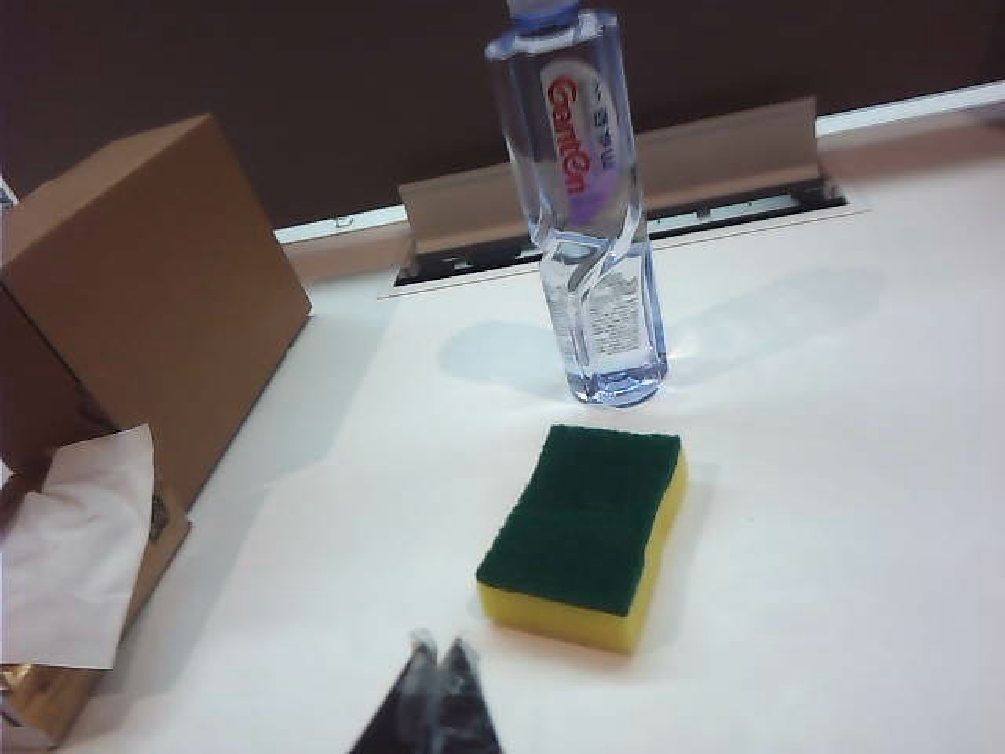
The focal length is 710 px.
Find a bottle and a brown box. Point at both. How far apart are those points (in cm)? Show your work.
Bottle: at (556, 66), depth ≈ 30.5 cm
Brown box: at (154, 305), depth ≈ 43.0 cm
Gap across the image ≈ 24.9 cm
Depth gap = 43.0 - 30.5 = 12.5 cm
Distance = √(gap across the image² + depth gap²) = √(24.9² + 12.5²) = 27.9 cm
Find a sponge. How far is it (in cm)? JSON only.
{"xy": [567, 572], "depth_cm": 29.8}
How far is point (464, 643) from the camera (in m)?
0.315
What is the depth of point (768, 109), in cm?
58.9
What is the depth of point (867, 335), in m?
0.414
